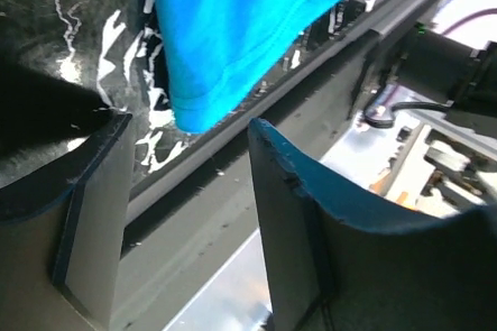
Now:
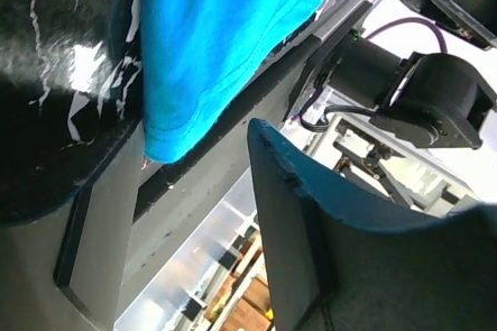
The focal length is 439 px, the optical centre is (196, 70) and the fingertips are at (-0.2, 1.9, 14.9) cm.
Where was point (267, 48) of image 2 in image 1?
[298, 28]
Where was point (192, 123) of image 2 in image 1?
[217, 93]
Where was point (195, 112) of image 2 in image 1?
[220, 83]
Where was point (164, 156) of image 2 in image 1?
[193, 126]
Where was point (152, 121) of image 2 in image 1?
[174, 91]
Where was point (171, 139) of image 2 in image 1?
[196, 108]
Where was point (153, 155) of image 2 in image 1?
[182, 126]
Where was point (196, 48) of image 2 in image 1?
[214, 21]
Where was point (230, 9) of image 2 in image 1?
out of view
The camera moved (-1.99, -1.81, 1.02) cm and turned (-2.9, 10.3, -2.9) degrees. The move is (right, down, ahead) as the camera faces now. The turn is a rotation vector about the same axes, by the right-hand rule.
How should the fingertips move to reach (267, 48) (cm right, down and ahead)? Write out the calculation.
Same point in image 1: (298, 28)
Lens distortion: small
Without the rotation = (298, 28) rotated by (2.9, -10.3, 2.9) degrees = (220, 10)
Parallax in x = 220 − 267 = -47 px
Pixels from centre = 220 − 196 = 24 px
Depth = (focal length × move right − pixels from centre × move ahead) ÷ parallax = (439 × (-1.99) − 24 × 1.02) ÷ (-47) = (-873.61 − 24.48) ÷ (-47) = -898.09 ÷ (-47) = 19.1 cm
Right of the camera = (x − centre x) × depth ÷ focal length = (267 − 196) × 19.1 ÷ 439 = 3.1 cm
Down from the camera = (y − centre y) × depth ÷ focal length = (48 − 70) × 19.1 ÷ 439 = -1.0 cm
From the fingertips = (right, down, depth) − fingertips = (3.1, -1.0, 19.1) − (-0.2, 1.9, 14.9) = (3.3, -2.9, 4.2) cm
Is that point where the fingertips would close? no
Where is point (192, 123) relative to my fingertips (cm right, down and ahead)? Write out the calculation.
Same point in image 1: (217, 93)
Lens distortion: small
Without the rotation = (217, 93) rotated by (2.9, -10.3, 2.9) degrees = (137, 70)
Parallax in x = 137 − 192 = -55 px
Pixels from centre = 137 − 196 = -59 px
Depth = (focal length × move right − pixels from centre × move ahead) ÷ parallax = (439 × (-1.99) − (-59) × 1.02) ÷ (-55) = (-873.61 − (-60.18)) ÷ (-55) = -813.43 ÷ (-55) = 14.8 cm
Right of the camera = (x − centre x) × depth ÷ focal length = (192 − 196) × 14.8 ÷ 439 = -0.1 cm
Down from the camera = (y − centre y) × depth ÷ focal length = (123 − 70) × 14.8 ÷ 439 = 1.8 cm
From the fingertips = (right, down, depth) − fingertips = (-0.1, 1.8, 14.8) − (-0.2, 1.9, 14.9) = (0.1, -0.1, -0.1) cm
Is that point where the fingertips would close? yes
